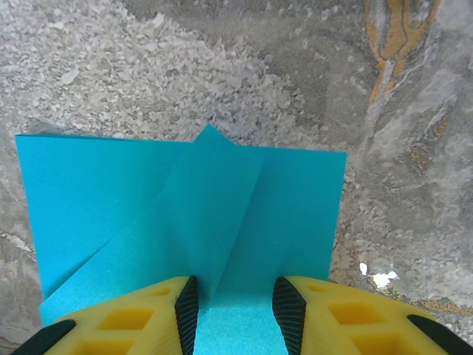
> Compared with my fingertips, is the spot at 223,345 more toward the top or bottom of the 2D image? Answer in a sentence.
The spot at 223,345 is nearer the bottom of the 2D image than the fingertips.
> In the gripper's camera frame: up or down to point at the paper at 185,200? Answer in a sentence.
Seen from the hand camera, aiming at the paper at 185,200 calls for a shift up.
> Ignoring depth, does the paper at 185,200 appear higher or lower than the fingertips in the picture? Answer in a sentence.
The paper at 185,200 is higher in the picture.
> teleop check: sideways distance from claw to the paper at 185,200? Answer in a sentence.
Taken left-right from the claw, the paper at 185,200 is located 1.6 cm left.
